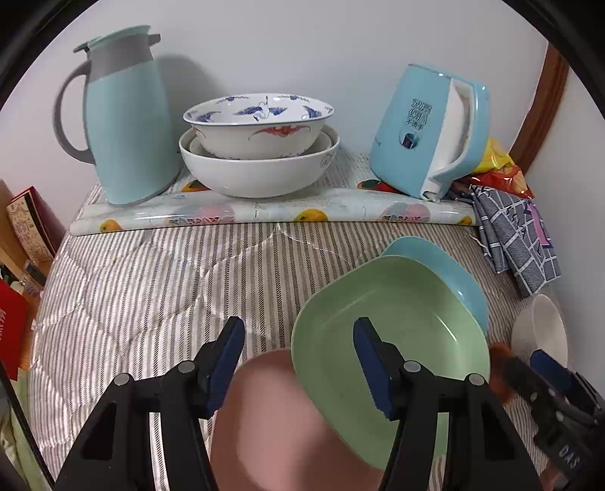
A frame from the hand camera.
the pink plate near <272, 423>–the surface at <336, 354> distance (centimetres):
7
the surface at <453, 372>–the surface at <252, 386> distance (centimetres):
16
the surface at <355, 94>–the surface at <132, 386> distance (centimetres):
44
